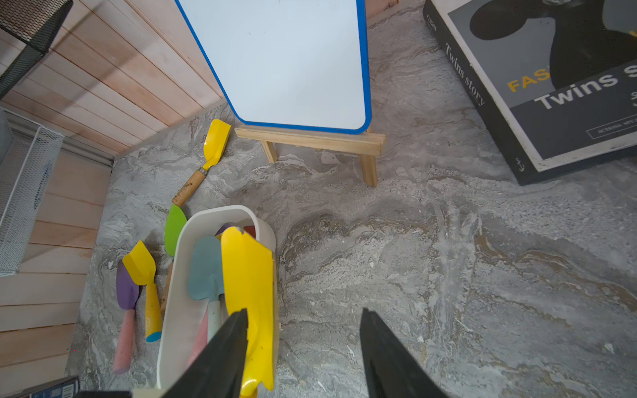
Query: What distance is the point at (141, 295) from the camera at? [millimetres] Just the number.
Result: 465
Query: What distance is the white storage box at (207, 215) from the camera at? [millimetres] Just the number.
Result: 356
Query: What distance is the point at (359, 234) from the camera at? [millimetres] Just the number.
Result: 305
